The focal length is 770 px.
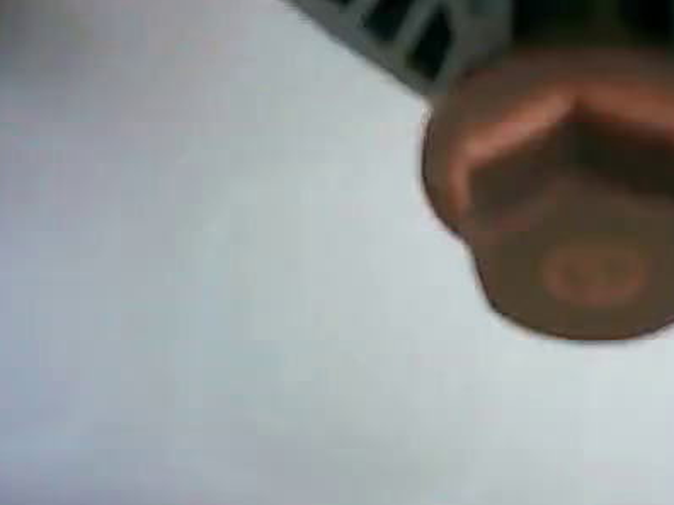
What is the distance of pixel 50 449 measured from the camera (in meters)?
0.274

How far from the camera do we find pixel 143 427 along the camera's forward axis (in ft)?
0.903

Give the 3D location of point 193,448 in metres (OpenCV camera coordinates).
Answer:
(-0.051, 0.070, 0.275)

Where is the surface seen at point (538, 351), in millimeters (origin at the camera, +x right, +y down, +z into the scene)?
(75, 36, 279)

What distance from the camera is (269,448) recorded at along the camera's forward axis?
27.6 cm

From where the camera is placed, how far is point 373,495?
0.276 metres

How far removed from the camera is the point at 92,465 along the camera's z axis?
0.899ft

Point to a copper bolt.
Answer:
[589, 203]

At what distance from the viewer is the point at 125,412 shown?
0.275 m

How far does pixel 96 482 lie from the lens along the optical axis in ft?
0.897

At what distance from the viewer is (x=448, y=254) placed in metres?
0.279
